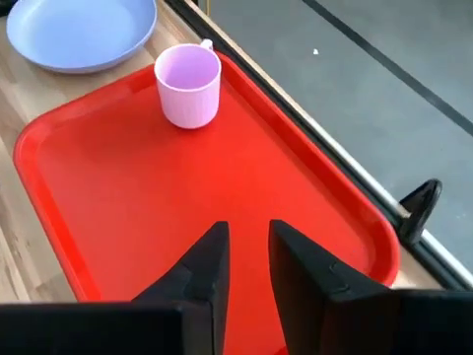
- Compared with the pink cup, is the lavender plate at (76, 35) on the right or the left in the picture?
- Left.
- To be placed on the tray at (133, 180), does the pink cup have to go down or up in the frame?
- Down.
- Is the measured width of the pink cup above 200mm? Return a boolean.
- False
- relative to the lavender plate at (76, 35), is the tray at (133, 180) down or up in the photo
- Down.
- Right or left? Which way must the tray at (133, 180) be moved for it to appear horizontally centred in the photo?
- Right.
